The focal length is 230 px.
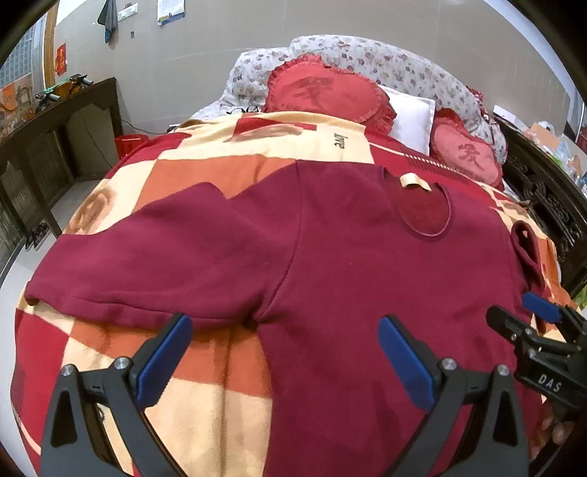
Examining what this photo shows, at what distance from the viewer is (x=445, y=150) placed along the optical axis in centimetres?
62.4

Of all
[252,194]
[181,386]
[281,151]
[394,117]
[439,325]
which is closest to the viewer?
[181,386]

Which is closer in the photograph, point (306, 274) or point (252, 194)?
point (306, 274)

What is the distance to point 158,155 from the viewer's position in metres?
0.286

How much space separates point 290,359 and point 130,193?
28.6cm

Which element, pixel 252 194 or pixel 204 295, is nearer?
pixel 204 295

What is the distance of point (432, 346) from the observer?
161mm

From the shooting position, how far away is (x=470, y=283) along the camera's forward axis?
0.191 meters

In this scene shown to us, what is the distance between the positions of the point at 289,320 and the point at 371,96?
0.660 metres

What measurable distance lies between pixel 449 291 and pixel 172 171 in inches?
14.48

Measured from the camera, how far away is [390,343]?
9.1 cm

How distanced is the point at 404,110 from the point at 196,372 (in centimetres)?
85.2

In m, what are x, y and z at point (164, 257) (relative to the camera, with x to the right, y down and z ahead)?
(-0.104, 0.006, 0.177)

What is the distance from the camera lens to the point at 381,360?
0.155m

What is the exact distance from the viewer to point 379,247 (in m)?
0.215

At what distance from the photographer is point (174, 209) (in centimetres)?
19.3

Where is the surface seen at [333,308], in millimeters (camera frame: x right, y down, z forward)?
(39, 46, 171)

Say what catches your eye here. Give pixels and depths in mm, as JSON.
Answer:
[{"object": "bed", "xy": [219, 403], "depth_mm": 132}, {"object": "shirt", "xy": [349, 264], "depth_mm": 201}]
